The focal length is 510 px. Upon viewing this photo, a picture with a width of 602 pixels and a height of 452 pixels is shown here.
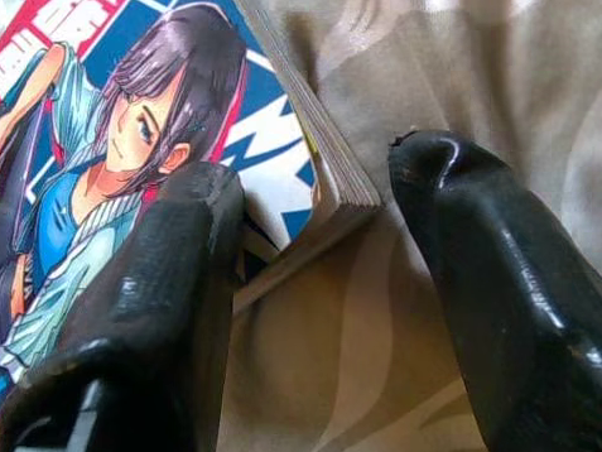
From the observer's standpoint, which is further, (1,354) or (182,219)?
(1,354)

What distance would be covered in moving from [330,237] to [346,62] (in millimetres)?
38

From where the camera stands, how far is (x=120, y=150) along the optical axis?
130 mm

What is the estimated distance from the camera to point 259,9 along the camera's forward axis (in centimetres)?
11.5

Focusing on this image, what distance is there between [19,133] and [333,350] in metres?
0.129

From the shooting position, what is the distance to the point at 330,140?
98 millimetres

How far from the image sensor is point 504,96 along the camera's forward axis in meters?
0.089

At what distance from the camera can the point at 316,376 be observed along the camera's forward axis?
10.3 centimetres

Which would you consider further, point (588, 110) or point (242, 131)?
point (242, 131)

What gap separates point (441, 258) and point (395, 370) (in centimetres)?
2.3

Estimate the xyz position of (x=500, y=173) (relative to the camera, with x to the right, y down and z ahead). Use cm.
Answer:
(3.5, -0.9, 8.7)

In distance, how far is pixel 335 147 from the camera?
9.8 centimetres

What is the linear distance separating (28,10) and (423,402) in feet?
0.598

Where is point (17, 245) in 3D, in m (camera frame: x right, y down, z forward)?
(-0.082, 0.006, 0.151)

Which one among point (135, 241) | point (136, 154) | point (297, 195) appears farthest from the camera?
point (136, 154)

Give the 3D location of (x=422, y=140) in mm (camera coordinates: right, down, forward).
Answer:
(23, -16, 94)

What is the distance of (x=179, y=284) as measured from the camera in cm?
6.2

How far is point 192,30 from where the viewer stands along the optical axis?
4.84 inches

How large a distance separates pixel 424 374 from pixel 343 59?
0.066 metres

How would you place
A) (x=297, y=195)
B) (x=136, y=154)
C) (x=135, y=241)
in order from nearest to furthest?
1. (x=135, y=241)
2. (x=297, y=195)
3. (x=136, y=154)

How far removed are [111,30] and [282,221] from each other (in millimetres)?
88

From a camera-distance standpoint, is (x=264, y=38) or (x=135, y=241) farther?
(x=264, y=38)

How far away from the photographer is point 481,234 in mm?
78
